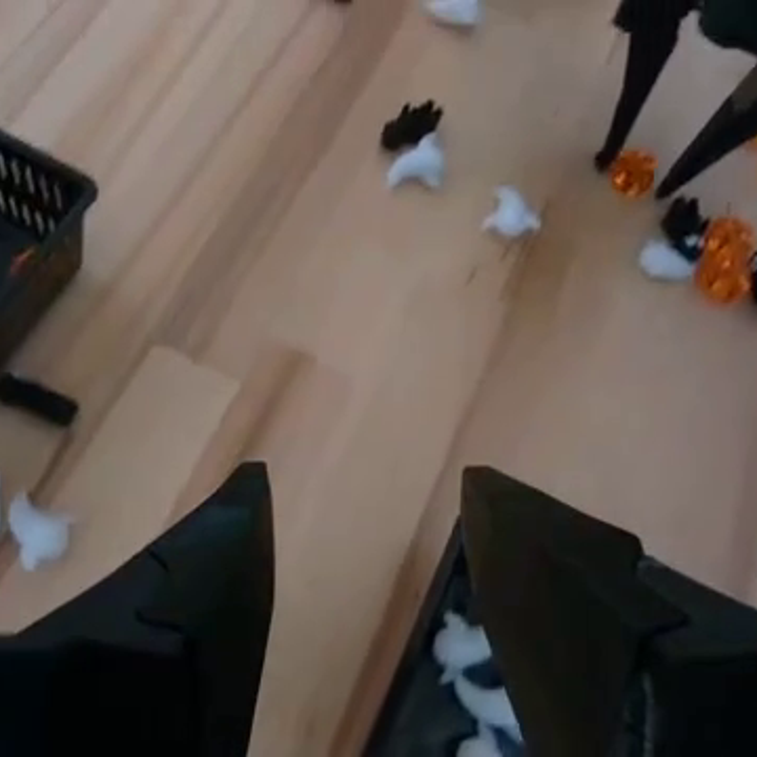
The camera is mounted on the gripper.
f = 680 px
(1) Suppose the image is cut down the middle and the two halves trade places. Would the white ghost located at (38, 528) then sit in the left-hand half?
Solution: no
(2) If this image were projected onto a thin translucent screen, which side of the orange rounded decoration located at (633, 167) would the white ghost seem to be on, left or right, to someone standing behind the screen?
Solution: right
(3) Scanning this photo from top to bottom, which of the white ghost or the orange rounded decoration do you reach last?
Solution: the white ghost
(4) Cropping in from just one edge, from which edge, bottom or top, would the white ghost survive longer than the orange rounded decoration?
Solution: top
